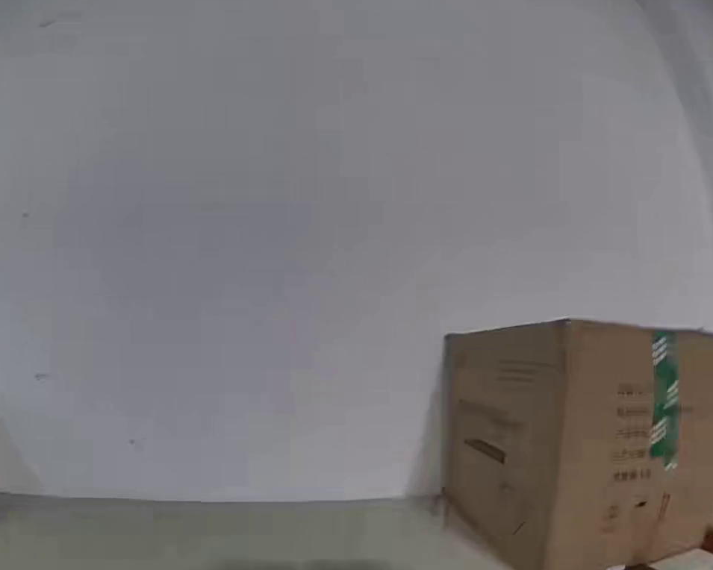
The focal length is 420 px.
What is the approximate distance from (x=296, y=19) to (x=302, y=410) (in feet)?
4.71

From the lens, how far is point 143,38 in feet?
4.32

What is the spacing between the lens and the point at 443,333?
1.35m

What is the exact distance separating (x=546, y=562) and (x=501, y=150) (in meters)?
1.38

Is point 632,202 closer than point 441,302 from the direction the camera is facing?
No

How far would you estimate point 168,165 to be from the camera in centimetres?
123.9

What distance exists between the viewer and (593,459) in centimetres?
70.5

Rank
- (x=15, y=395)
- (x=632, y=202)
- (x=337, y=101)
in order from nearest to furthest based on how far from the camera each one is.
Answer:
(x=15, y=395)
(x=337, y=101)
(x=632, y=202)

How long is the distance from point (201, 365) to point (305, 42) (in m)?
1.22

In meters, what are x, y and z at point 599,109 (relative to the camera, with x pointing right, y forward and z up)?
(1.172, 1.787, 0.905)

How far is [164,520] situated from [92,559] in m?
0.29

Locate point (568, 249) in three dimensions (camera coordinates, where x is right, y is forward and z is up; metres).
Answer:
(0.819, 1.548, 0.172)

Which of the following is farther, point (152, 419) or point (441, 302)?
point (441, 302)

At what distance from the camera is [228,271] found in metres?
1.22

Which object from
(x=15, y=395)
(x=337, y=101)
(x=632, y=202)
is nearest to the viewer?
(x=15, y=395)

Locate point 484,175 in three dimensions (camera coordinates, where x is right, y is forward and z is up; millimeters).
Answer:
(462, 1502, 409)

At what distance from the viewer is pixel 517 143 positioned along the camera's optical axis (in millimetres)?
1577

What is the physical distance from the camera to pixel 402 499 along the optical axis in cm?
121.5

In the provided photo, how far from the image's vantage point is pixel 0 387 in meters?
0.96

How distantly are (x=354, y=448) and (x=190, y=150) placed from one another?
1.07 metres

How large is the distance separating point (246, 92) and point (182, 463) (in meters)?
1.22

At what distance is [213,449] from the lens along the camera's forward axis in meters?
1.10

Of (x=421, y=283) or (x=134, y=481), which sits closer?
(x=134, y=481)
